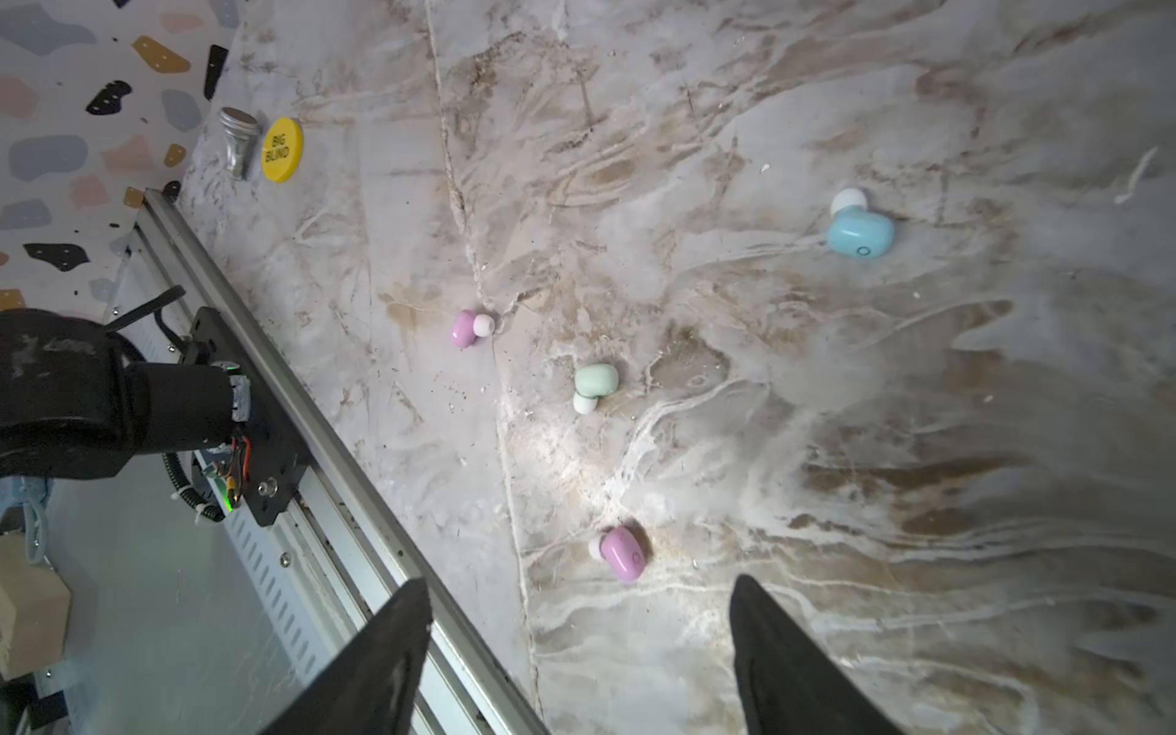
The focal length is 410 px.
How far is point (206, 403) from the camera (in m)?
0.308
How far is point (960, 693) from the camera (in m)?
0.141
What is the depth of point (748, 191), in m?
0.182
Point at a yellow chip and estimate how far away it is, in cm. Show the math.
Pixel: (283, 139)
Endpoints: (275, 181), (288, 118)
Size in the image = √((288 - 275)² + (181 - 118)²) = 64 px
True size ≈ 5.0 cm
Depth = focal length · true size / size in the image = 410 · 5.0 / 64 = 32.0 cm
